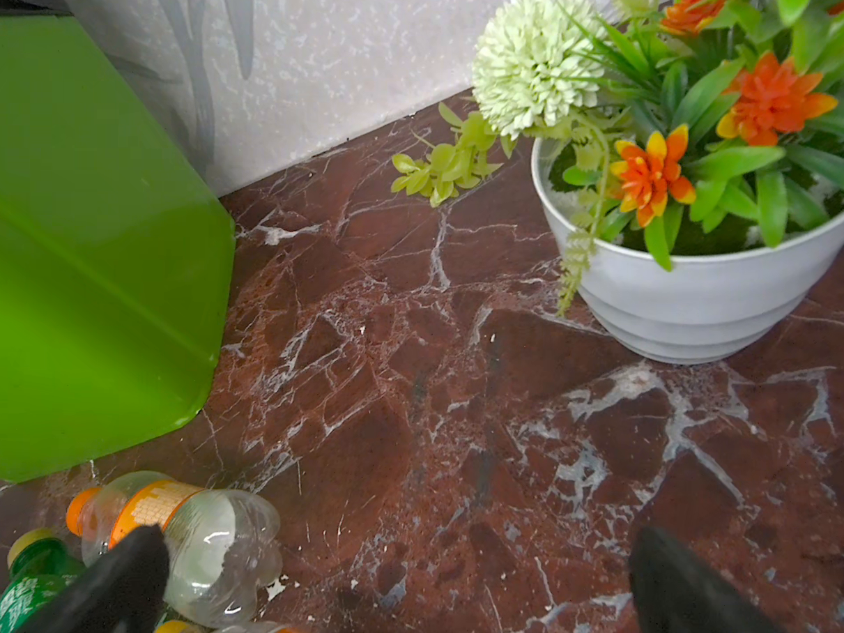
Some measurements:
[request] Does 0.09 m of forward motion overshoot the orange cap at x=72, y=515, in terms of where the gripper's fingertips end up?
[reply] No.
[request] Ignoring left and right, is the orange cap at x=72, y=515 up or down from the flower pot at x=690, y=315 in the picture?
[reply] down
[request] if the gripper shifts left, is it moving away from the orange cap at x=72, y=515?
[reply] No.
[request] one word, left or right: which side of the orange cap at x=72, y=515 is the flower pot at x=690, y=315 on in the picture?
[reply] right
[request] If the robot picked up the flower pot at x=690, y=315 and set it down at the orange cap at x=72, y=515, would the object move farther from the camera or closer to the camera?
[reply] farther
